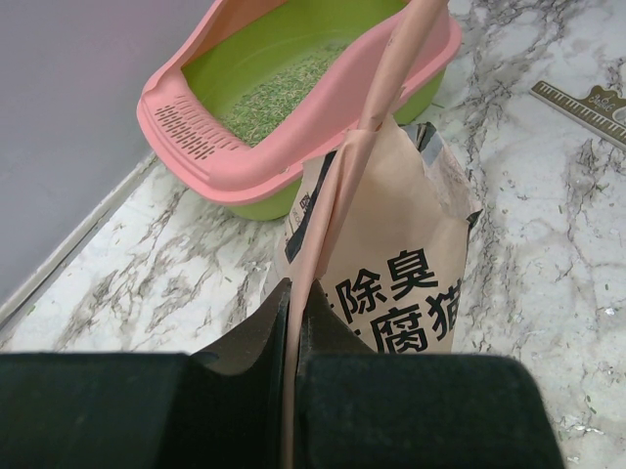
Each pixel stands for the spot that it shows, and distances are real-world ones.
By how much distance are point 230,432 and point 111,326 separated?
43.6 centimetres

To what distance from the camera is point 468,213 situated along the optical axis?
0.188m

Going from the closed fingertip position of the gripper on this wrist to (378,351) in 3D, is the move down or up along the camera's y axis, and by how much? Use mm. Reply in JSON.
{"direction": "down", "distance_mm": 37}

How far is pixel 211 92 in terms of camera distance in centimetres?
54.4

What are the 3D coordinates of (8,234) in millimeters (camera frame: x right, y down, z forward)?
(-367, -7, 451)

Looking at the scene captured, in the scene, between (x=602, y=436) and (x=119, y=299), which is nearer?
(x=602, y=436)

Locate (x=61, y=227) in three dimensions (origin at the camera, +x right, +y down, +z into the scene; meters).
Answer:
(-0.337, -0.017, 0.500)

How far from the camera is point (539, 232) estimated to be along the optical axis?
373 millimetres

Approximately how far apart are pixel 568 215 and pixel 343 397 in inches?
16.75

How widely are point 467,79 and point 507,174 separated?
164 mm

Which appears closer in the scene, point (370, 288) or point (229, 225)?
point (370, 288)

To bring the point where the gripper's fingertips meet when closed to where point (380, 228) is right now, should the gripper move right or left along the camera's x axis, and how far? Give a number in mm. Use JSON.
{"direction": "right", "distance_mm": 35}

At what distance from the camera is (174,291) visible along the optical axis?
1.398 ft

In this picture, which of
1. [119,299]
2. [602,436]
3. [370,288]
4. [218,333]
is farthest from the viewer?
[119,299]

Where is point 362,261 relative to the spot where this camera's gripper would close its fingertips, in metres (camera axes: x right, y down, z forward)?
(0.028, -0.009, 0.023)

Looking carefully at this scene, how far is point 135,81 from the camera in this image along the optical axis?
51.7 centimetres

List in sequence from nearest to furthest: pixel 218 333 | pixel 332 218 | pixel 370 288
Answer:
1. pixel 332 218
2. pixel 370 288
3. pixel 218 333

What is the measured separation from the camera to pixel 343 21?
572 mm

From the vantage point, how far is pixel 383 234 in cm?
16.9

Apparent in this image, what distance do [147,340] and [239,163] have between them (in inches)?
8.30

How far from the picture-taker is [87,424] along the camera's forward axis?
0.030 metres

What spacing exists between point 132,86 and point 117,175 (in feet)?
0.406

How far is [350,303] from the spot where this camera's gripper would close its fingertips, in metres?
0.039

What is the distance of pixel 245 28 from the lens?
53.1 centimetres

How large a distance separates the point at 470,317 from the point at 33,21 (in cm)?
53.5

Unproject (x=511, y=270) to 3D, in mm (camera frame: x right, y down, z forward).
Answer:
(184, 29, 360)

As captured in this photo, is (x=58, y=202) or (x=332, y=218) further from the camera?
(x=58, y=202)
